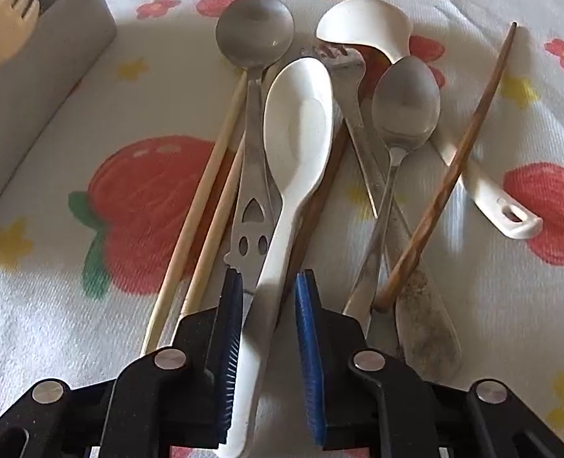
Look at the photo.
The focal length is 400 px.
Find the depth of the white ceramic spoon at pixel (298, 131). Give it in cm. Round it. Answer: It's 16 cm away.
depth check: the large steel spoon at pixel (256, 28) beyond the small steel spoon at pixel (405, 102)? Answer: yep
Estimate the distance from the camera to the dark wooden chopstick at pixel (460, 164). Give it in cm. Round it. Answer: 14 cm from the camera.
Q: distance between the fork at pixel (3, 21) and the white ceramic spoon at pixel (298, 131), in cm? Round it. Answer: It's about 16 cm.
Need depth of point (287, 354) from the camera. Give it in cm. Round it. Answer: The depth is 12 cm.
